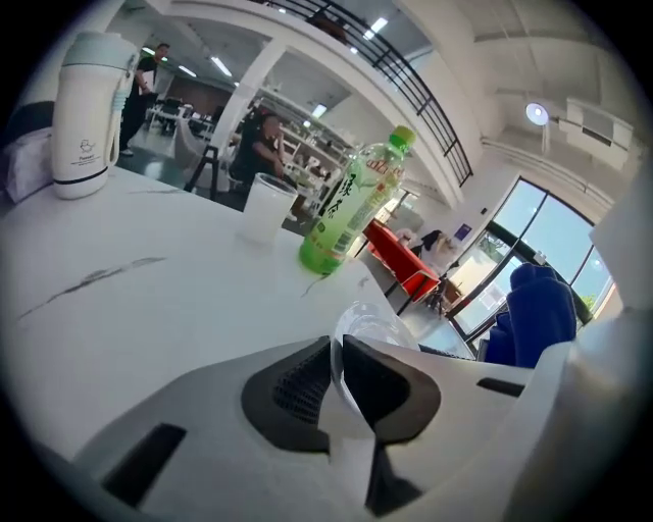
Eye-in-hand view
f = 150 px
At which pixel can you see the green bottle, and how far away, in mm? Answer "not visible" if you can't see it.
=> (352,205), 173 millimetres
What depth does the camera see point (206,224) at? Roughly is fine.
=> around 166 millimetres
